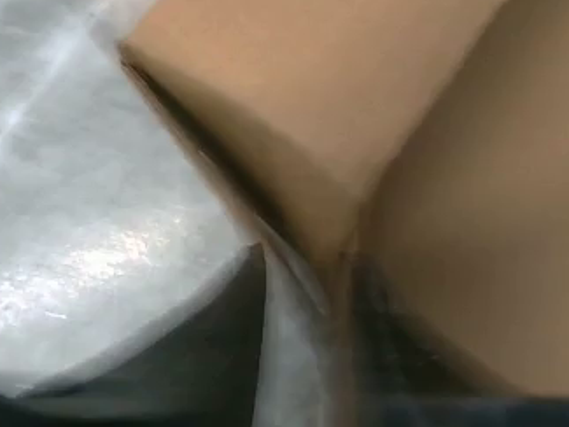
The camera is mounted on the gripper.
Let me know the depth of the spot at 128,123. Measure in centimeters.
The depth is 20.4 cm.
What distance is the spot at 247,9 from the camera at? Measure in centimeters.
I'd estimate 14.9 cm.
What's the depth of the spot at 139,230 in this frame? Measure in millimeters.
Roughly 201 mm.
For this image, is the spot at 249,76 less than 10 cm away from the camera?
No.
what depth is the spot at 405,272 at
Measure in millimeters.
193 mm or so.
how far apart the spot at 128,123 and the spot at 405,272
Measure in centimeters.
approx 9.1 cm
